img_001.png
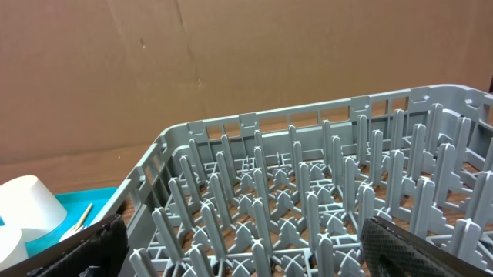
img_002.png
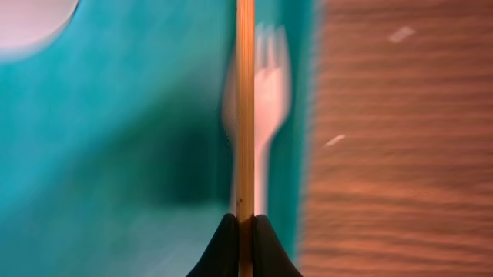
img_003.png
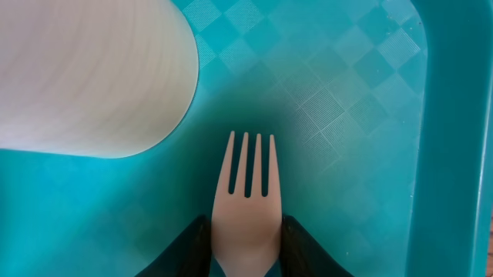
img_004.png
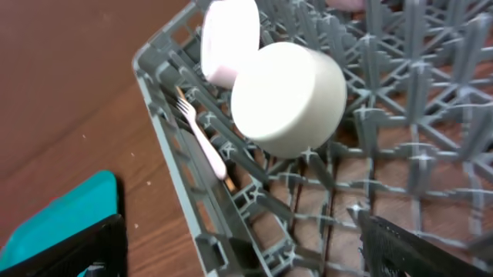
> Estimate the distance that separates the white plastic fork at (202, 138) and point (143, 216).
Roughly 15.5 centimeters in a straight line.
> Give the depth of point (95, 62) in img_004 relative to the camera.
Around 52.0 centimeters.
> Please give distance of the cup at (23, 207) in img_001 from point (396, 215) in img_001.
Around 52.4 centimeters.
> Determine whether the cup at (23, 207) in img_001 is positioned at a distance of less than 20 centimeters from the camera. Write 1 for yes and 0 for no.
0
